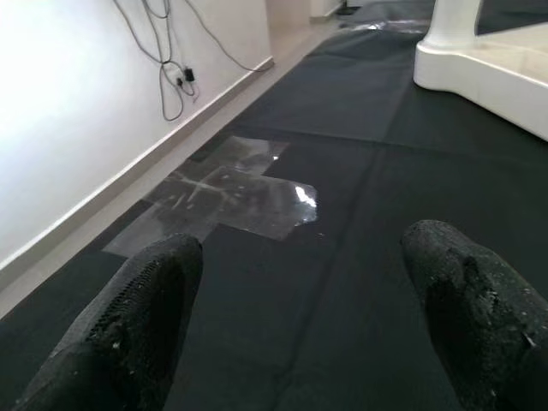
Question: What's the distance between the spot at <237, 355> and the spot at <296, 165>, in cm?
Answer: 18.6 cm

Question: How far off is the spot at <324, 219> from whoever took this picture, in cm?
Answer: 26.6 cm

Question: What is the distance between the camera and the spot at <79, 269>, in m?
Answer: 0.258 m

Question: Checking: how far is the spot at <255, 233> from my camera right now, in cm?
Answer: 26.2 cm

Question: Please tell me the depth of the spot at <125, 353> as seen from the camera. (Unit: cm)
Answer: 6.1 cm

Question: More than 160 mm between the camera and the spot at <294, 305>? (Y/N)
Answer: Y

